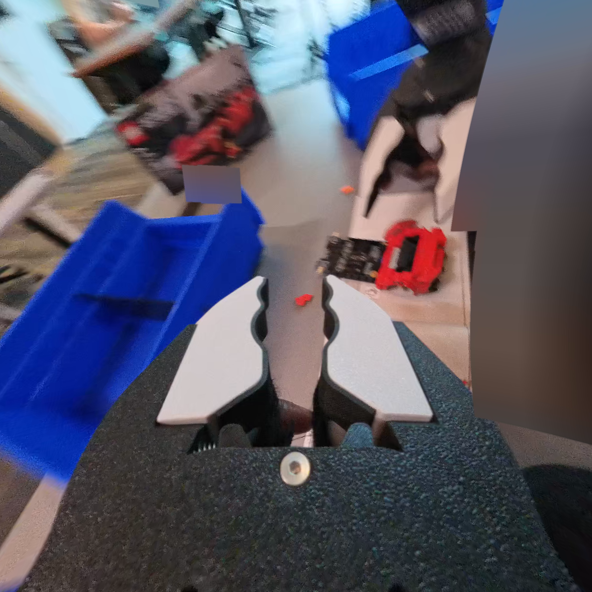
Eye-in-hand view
What's the 3D distance the spot at (79, 204) to the spot at (273, 382)?
(1) 130.1 in
(2) 61.4 in
(3) 28.9 in
(1) 130.1 in
If I'm looking through this camera, how far away is the spot at (459, 565)?
(1) 1.0 in
(2) 1.5 in
(3) 2.2 in
(2) 1.5 in
Not the pixel distance, the real one: how far is the spot at (130, 34) from the spot at (489, 457)?
(1) 113.1 in
(2) 203.5 in
(3) 35.0 in
(4) 62.9 in
(1) 113.1 in
Estimate the distance from the camera to the spot at (66, 28).
(1) 83.8 in
(2) 44.8 in
(1) 83.8 in
what depth is the spot at (79, 204) at
(1) 99.4 in
(2) 188.1 in
(1) 99.4 in
